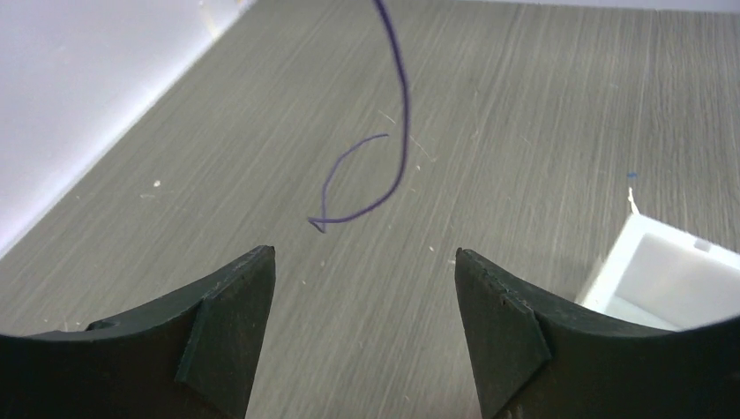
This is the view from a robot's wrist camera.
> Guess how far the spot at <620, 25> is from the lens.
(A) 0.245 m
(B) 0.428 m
(B) 0.428 m
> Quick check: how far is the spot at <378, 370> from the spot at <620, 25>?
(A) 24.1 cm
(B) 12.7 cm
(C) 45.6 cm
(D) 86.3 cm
(C) 45.6 cm
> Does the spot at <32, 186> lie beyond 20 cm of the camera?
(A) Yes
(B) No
(A) Yes
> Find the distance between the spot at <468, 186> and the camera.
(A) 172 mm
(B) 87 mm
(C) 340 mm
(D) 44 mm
(C) 340 mm
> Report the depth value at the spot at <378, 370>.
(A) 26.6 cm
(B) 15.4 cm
(A) 26.6 cm
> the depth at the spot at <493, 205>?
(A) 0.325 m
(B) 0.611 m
(A) 0.325 m
